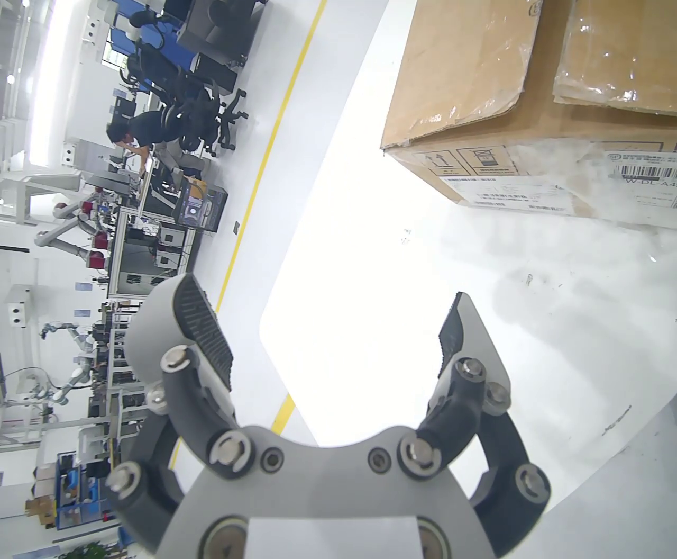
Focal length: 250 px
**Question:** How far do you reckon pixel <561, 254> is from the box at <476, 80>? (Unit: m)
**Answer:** Approximately 0.19 m

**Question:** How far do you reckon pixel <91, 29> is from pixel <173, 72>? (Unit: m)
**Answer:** Approximately 5.39 m

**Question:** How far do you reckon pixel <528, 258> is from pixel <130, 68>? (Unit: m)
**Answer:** Approximately 3.21 m

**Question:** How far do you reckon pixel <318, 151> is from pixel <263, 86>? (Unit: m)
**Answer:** Approximately 1.44 m

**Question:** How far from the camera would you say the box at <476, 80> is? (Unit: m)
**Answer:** Approximately 0.16 m

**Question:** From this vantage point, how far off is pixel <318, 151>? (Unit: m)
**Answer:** Approximately 1.63 m

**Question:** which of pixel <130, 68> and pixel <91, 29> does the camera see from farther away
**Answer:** Pixel <91, 29>

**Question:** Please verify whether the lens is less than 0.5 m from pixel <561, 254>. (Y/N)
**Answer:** Y

